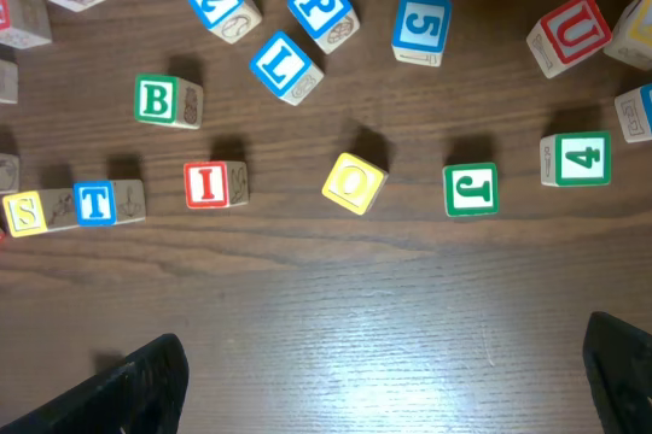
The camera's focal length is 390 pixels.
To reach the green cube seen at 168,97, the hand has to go left.
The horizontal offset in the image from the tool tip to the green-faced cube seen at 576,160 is 11.5 cm right.
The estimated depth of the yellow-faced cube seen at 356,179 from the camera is 23.9 cm.
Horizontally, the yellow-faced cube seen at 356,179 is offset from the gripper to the left.
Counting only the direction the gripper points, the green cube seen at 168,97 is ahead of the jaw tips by 18.6 cm.
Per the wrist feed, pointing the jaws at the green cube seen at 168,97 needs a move up.
